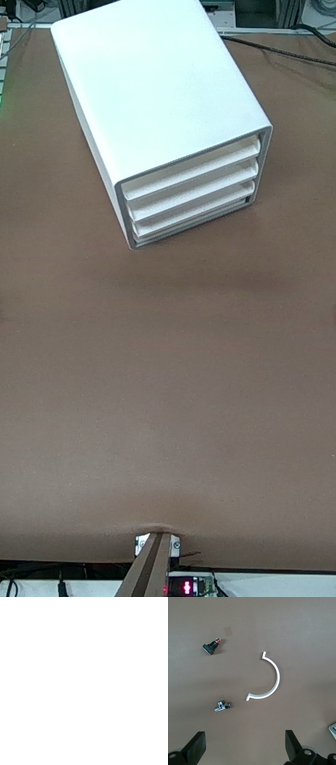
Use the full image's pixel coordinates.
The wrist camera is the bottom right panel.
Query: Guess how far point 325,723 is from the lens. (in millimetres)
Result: 552 millimetres
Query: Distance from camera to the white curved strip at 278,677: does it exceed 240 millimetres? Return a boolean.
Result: True
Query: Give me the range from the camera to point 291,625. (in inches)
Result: 18.9 inches
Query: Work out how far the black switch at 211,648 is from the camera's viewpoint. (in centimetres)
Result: 46.6 centimetres
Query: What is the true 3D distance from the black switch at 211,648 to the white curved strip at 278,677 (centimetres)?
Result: 25.8 centimetres
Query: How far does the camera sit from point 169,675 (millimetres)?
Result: 524 millimetres
